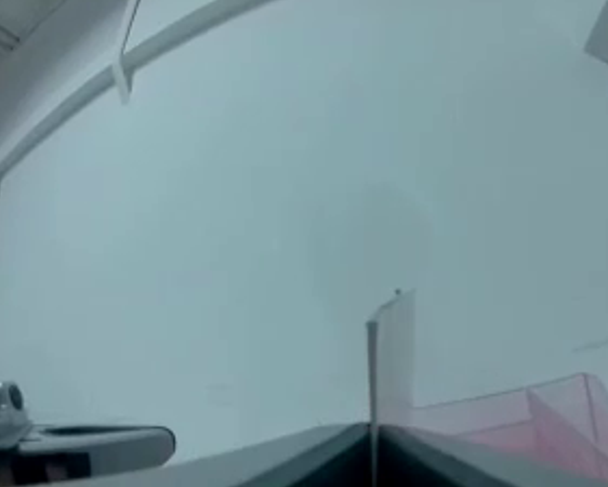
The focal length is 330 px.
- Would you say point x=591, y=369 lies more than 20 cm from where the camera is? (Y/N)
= Y
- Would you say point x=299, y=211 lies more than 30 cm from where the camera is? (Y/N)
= Y
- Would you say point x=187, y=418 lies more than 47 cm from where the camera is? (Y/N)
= Y
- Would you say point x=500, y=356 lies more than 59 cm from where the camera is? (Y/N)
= N
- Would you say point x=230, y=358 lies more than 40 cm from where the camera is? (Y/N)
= Y
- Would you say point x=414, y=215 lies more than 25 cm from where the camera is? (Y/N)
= Y
